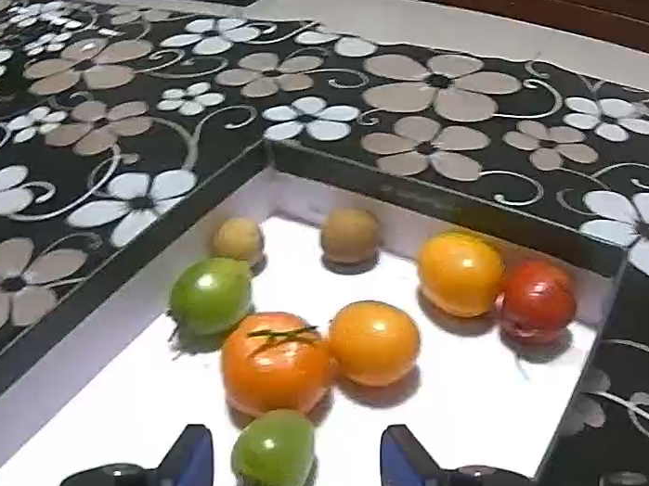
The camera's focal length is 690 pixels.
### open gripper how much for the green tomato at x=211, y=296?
roughly 32 millimeters

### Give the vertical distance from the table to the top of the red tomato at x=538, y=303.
roughly 33 millimeters

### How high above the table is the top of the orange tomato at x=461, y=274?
roughly 34 millimeters

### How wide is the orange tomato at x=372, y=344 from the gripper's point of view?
roughly 32 millimeters

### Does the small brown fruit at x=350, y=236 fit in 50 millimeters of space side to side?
yes

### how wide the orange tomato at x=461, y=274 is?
roughly 34 millimeters

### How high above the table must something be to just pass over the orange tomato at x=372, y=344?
roughly 32 millimeters

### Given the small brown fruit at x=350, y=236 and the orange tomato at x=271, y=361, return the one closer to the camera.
the orange tomato

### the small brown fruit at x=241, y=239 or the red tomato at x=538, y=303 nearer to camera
the red tomato

